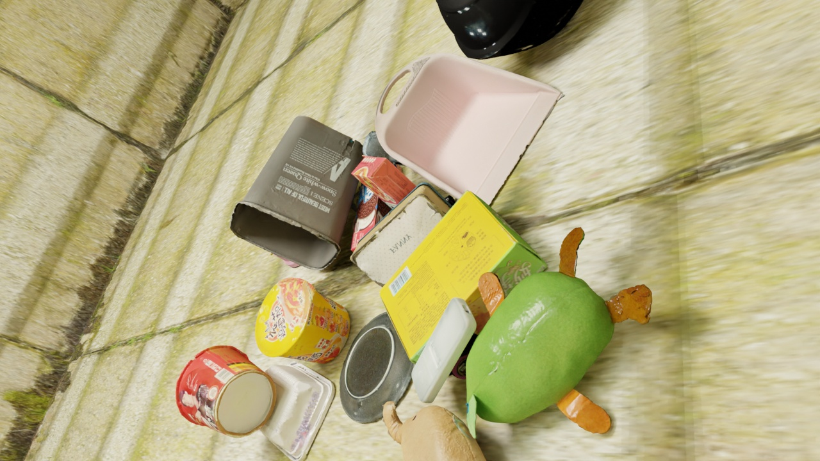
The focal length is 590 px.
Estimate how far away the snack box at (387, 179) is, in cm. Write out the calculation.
Edges: (362, 159), (405, 196)
Actual size ≈ 9.7 cm
Size in pixels = √((405 - 362)² + (196 - 159)²) = 57 px
Depth = focal length · actual size / size in pixels = 590 · 9.7 / 57 = 100.4 cm
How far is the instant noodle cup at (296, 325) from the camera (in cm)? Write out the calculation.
Edges: (256, 320), (350, 320)
Actual size ≈ 16.0 cm
Size in pixels = 350 - 256 = 94 px
Depth = focal length · actual size / size in pixels = 590 · 16.0 / 94 = 100.4 cm
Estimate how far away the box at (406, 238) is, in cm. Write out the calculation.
Edges: (435, 189), (363, 272)
Actual size ≈ 17.2 cm
Size in pixels = √((435 - 363)² + (272 - 189)²) = 110 px
Depth = focal length · actual size / size in pixels = 590 · 17.2 / 110 = 92.3 cm
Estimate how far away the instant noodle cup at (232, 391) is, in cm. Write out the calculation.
Edges: (176, 391), (275, 391)
Actual size ≈ 16.2 cm
Size in pixels = 275 - 176 = 99 px
Depth = focal length · actual size / size in pixels = 590 · 16.2 / 99 = 96.5 cm
